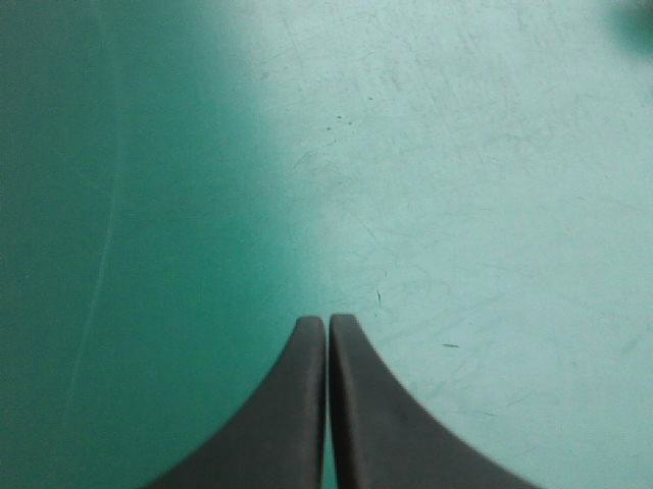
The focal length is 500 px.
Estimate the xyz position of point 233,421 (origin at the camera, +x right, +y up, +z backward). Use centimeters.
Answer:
(-1.3, -3.0, -7.5)

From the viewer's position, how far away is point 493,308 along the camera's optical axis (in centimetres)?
30.2

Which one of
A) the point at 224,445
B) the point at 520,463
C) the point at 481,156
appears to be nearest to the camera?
the point at 224,445

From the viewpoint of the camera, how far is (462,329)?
29.8 cm

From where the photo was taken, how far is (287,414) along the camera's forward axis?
76 millimetres

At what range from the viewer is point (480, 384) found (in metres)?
0.284

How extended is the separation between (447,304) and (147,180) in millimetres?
226

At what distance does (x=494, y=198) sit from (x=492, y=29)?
15.3 centimetres

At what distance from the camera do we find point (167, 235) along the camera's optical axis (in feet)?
1.133

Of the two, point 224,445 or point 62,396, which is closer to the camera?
point 224,445

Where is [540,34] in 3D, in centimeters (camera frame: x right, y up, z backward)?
(16.8, 14.4, -39.4)

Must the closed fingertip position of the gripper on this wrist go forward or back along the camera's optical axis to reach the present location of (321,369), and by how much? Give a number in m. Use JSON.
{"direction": "back", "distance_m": 0.025}

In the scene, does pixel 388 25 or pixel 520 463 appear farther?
pixel 388 25

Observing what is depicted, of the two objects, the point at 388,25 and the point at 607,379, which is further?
the point at 388,25

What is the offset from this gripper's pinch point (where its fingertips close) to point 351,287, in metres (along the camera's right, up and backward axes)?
(0.016, -0.012, -0.197)

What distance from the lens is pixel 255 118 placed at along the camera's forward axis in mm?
384

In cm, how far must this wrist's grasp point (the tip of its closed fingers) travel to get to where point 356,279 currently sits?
20.0

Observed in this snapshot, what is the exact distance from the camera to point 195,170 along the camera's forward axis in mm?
368

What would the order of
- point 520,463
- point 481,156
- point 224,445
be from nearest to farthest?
point 224,445 < point 520,463 < point 481,156

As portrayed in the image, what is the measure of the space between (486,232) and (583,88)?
14.0 cm

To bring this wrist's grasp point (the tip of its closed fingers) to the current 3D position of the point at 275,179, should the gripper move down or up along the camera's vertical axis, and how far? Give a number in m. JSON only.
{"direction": "up", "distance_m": 0.060}

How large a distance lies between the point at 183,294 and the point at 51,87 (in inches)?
8.88

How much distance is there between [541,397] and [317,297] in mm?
137

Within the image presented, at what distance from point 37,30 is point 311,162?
289 mm

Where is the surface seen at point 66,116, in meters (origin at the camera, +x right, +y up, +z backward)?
(-0.202, 0.081, -0.402)

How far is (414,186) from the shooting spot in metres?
0.345

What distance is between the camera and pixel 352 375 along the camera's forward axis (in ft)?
0.288
